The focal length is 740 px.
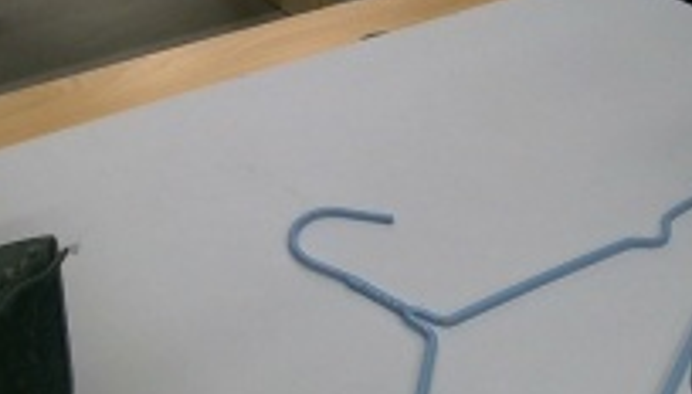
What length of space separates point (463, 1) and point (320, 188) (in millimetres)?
309

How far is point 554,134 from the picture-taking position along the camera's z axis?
0.488 metres

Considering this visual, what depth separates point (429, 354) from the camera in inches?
13.23

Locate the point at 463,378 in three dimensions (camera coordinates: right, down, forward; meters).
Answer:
(0.052, 0.081, 0.329)

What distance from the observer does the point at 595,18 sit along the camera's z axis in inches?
24.70

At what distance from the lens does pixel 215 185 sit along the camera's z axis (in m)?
0.424

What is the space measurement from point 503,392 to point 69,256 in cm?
22.4

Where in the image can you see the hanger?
[503, 382]

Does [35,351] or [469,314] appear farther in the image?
[469,314]

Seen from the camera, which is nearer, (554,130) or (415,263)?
(415,263)

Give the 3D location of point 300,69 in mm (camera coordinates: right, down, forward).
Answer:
(-34, -91, 533)

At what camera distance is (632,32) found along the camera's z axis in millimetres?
612

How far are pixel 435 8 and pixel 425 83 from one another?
14.8 cm

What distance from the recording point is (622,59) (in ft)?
1.882

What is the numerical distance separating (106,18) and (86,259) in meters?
1.588

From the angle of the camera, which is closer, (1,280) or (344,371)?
(1,280)

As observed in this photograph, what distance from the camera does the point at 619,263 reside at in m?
0.396

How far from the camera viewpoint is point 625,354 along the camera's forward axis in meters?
0.346
